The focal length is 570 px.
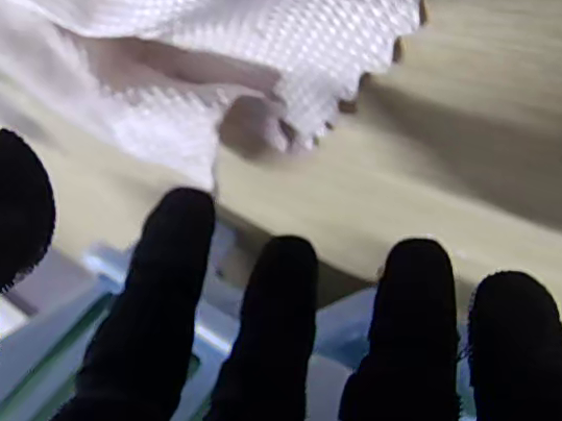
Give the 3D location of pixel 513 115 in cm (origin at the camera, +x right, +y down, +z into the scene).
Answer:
(5.9, -2.5, 15.4)

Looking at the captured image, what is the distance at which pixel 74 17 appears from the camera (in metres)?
0.193

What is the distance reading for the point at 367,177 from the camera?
0.217m

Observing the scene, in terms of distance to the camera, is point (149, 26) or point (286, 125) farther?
point (286, 125)

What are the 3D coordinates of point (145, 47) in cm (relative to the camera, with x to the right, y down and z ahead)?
(-5.0, -6.0, 20.4)

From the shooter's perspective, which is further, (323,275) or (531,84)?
(323,275)

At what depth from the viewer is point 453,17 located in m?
0.141

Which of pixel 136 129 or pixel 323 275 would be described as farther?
pixel 323 275

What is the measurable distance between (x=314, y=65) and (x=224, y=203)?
15.6cm

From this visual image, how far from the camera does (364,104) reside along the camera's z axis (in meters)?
0.186

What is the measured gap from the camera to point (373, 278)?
0.285 meters

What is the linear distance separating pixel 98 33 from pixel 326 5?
0.267 feet

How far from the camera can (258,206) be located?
0.983ft

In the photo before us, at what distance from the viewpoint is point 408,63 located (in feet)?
0.528

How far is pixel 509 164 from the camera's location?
16.9 centimetres

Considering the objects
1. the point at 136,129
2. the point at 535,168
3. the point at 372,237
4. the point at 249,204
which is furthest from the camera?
the point at 249,204

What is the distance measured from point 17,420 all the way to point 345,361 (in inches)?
6.23

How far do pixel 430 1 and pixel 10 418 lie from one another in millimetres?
257

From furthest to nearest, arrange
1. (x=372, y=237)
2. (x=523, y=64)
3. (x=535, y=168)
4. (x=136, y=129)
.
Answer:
(x=372, y=237) > (x=136, y=129) > (x=535, y=168) > (x=523, y=64)

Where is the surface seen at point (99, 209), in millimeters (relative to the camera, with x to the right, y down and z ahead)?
(-178, -1, 542)

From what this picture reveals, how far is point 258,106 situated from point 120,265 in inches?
5.09

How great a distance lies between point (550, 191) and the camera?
16.9 cm

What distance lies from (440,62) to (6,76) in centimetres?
34.9
